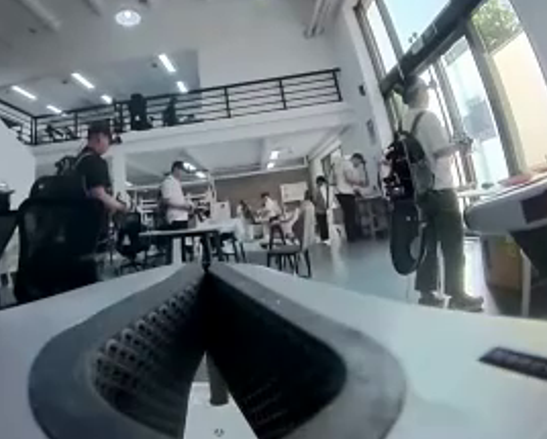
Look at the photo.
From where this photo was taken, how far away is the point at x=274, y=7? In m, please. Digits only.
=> 7.98
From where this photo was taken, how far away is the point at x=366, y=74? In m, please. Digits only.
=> 7.36
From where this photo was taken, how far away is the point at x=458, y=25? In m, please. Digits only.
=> 4.10
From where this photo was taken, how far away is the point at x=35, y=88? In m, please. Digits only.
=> 7.71
